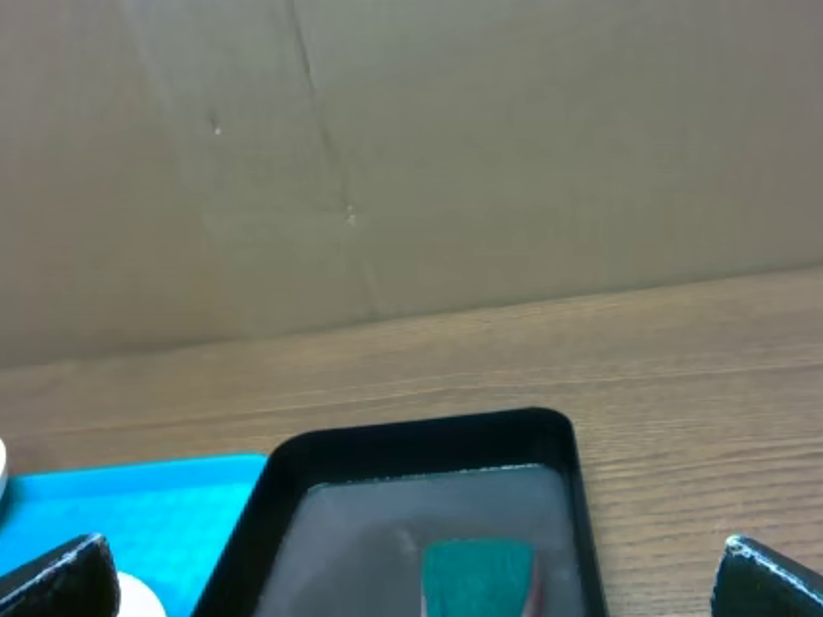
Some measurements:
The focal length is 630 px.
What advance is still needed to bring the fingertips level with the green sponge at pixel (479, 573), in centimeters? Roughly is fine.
14 centimeters
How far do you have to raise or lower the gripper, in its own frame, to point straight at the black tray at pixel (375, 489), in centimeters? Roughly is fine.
18 centimeters down
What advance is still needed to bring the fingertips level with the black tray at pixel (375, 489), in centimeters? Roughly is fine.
25 centimeters
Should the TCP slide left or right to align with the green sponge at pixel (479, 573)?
right
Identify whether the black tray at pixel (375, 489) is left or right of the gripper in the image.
left
